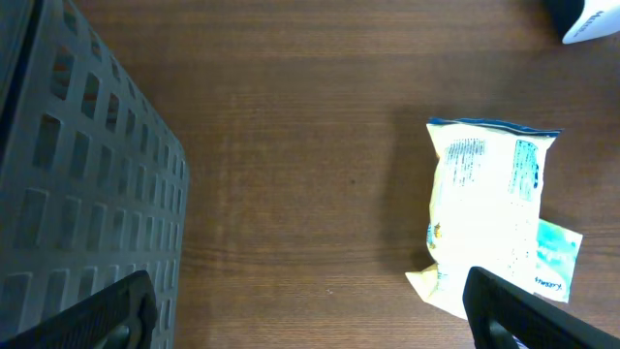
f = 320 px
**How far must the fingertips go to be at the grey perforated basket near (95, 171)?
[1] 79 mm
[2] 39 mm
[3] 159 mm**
[3] 159 mm

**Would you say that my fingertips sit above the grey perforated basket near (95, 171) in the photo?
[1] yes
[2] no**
[2] no

